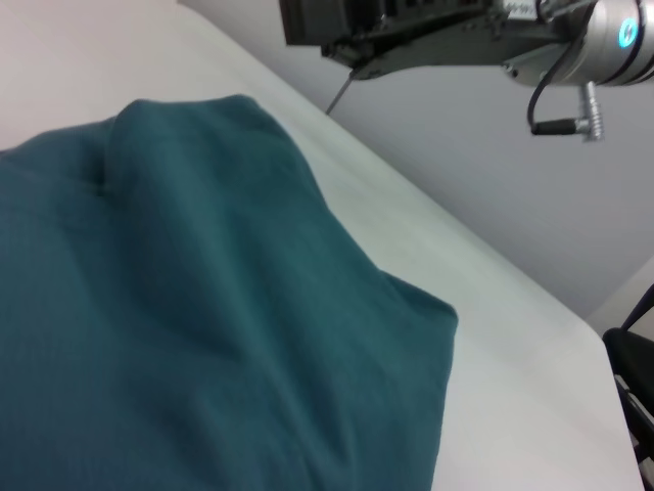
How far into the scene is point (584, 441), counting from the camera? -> 42.8 centimetres
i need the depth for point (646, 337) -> 193.5 centimetres
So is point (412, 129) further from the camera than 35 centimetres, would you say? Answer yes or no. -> Yes
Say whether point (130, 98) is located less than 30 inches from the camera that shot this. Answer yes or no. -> Yes
